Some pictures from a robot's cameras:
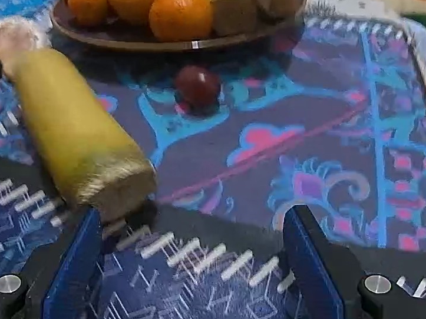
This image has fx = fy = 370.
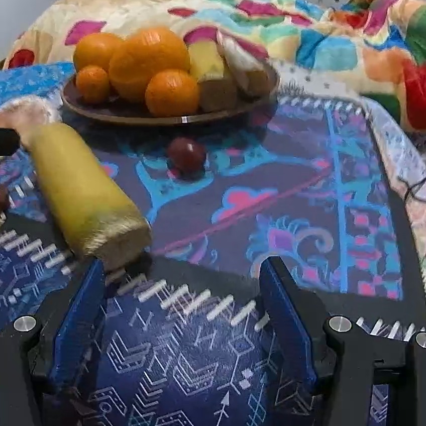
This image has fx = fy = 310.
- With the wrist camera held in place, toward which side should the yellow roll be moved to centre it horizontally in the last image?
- Right
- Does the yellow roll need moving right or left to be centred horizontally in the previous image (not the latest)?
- Right
